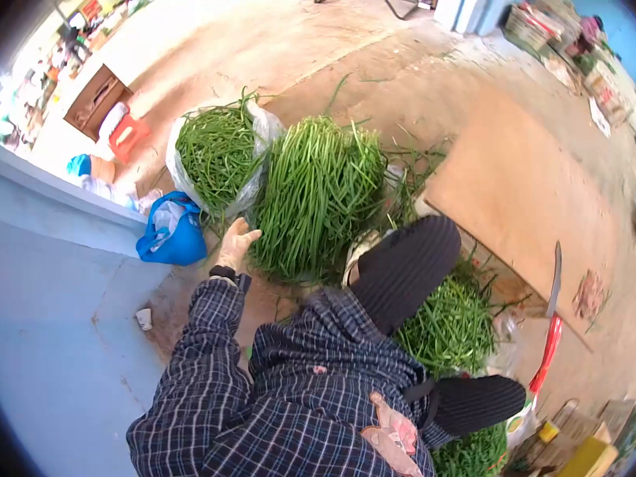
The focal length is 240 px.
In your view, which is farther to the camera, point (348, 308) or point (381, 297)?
point (381, 297)

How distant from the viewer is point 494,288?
0.622 m

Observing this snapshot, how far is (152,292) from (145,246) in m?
0.309

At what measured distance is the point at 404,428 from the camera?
0.215 meters

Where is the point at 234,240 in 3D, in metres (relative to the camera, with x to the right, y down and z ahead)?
(-0.188, 0.004, 0.525)

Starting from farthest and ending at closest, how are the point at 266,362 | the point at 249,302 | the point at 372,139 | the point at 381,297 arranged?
the point at 249,302 → the point at 372,139 → the point at 381,297 → the point at 266,362

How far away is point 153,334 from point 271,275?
0.673 metres

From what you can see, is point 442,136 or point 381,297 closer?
point 381,297

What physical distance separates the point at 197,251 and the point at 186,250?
55 millimetres

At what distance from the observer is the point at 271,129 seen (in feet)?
2.926

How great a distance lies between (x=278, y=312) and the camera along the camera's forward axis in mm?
879

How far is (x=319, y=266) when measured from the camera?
0.821 metres

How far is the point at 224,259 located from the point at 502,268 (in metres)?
0.758

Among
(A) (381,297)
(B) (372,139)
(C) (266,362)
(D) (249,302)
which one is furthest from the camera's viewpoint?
(D) (249,302)

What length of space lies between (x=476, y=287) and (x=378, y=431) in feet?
1.953

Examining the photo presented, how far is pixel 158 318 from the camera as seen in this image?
89.9 cm

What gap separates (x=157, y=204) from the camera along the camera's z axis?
31.72 inches

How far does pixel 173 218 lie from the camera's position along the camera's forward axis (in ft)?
2.545

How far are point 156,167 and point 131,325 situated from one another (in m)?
0.837

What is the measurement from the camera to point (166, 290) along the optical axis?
0.945 m

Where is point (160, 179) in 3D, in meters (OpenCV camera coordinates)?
(-0.879, -0.327, 1.115)

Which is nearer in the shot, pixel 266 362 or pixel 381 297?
pixel 266 362

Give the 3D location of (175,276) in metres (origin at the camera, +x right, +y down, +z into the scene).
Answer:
(-0.645, 0.170, 0.955)
